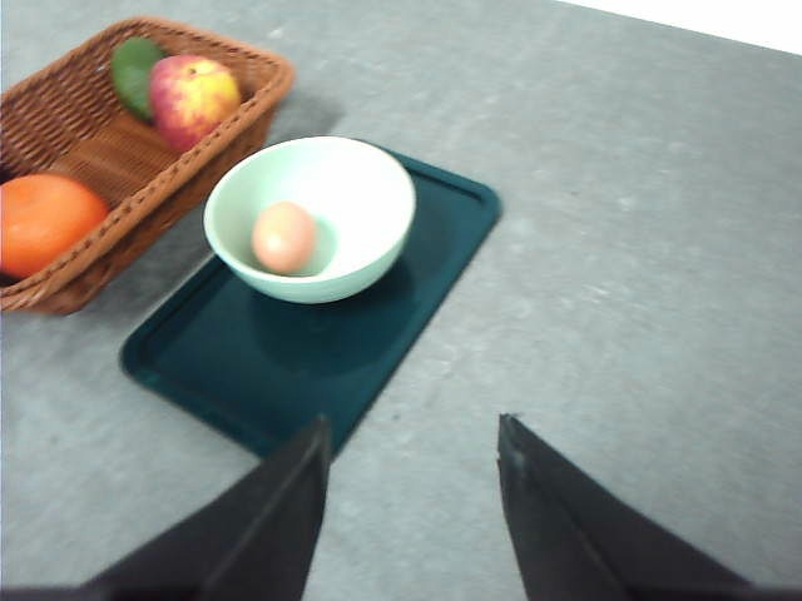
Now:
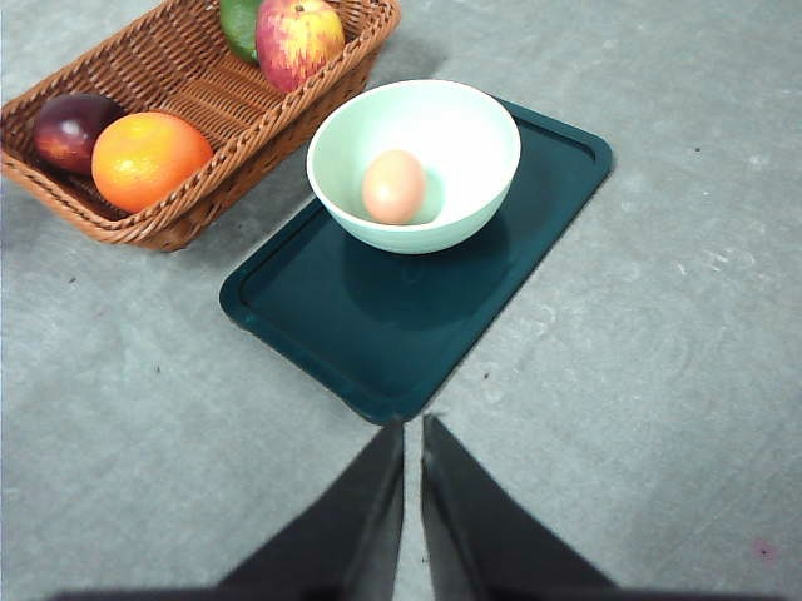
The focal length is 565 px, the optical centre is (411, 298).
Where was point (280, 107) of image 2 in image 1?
[175, 165]
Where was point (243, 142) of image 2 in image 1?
[139, 201]
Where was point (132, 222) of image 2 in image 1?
[21, 288]
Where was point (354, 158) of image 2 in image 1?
[255, 213]
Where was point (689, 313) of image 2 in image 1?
[576, 343]
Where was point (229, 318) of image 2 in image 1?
[130, 380]
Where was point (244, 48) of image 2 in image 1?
[139, 107]
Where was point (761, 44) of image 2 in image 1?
[623, 98]
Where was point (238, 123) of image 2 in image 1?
[134, 181]
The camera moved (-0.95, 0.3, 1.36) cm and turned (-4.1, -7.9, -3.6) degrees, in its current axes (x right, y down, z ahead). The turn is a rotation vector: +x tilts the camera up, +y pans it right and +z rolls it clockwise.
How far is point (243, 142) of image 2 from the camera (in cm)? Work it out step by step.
Same point in image 1: (139, 201)
Lens distortion: small
Corrected for the turn = (139, 201) rotated by (4.1, 7.9, 3.6) degrees = (234, 151)
Parallax in x = 234 - 243 = -9 px, too small to triangulate
Depth ≈ 37.1 cm
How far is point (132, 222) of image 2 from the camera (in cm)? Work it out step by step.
Same point in image 1: (21, 288)
Lens distortion: small
Corrected for the turn = (21, 288) rotated by (4.1, 7.9, 3.6) degrees = (127, 229)
Parallax in y = 229 - 222 = 7 px, too small to triangulate
Depth ≈ 33.8 cm
